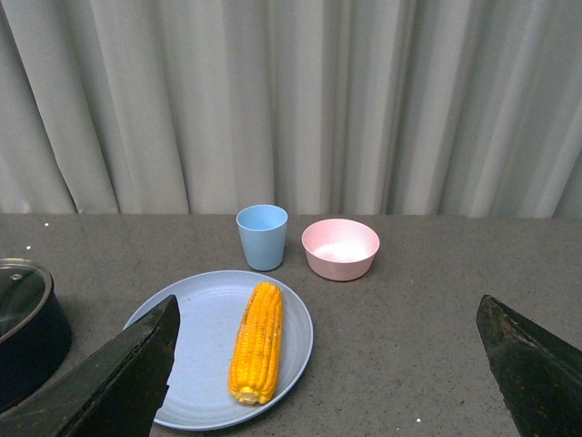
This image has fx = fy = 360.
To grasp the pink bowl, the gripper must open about 113 millimetres.
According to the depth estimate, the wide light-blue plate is 503 millimetres from the camera.
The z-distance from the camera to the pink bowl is 608 millimetres.
